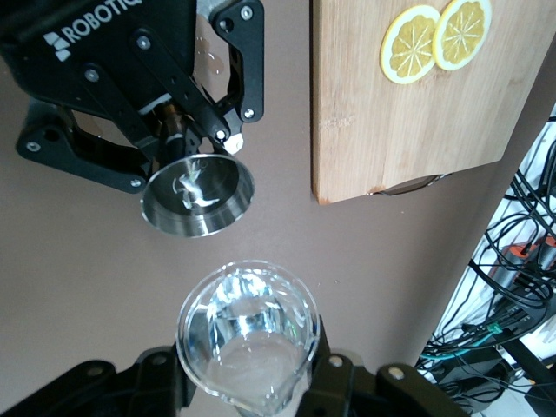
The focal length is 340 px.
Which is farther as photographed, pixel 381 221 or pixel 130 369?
pixel 381 221

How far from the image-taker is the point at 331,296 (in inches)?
19.50

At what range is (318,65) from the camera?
26.5 centimetres

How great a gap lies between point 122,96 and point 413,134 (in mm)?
285

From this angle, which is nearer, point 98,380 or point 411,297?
point 98,380

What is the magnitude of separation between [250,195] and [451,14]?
23.3 centimetres

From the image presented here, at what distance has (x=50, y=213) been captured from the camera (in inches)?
11.25

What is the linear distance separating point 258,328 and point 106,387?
72mm

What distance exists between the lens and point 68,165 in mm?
139

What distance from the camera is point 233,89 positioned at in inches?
6.24

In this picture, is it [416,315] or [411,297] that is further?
[416,315]

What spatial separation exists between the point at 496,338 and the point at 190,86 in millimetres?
875

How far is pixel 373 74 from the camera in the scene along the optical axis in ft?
0.921

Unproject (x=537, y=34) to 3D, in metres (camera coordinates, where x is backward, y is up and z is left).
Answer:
(-0.309, 0.163, -0.238)

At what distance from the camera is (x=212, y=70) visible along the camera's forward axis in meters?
0.257

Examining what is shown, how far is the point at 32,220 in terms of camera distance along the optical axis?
28.5 cm

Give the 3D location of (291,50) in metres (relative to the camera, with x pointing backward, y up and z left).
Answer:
(-0.266, 0.126, -0.009)

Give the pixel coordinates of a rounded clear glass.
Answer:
(247, 334)
